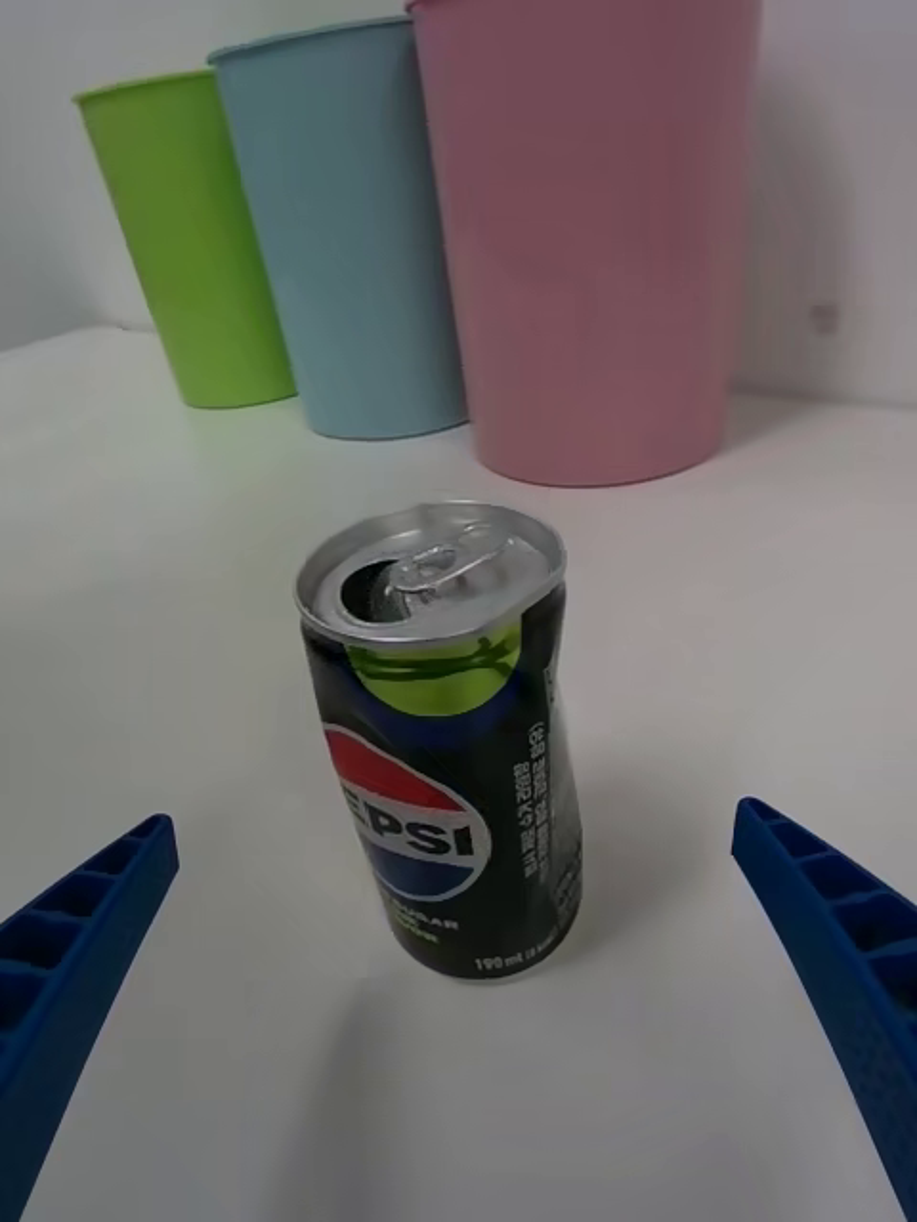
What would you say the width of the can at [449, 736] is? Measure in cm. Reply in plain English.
For the can at [449, 736], the width is 4.7 centimeters.
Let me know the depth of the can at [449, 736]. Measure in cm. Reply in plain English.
The range from the camera to the can at [449, 736] is 13.2 centimeters.
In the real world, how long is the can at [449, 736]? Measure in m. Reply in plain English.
In real life, the can at [449, 736] is about 0.111 meters long.
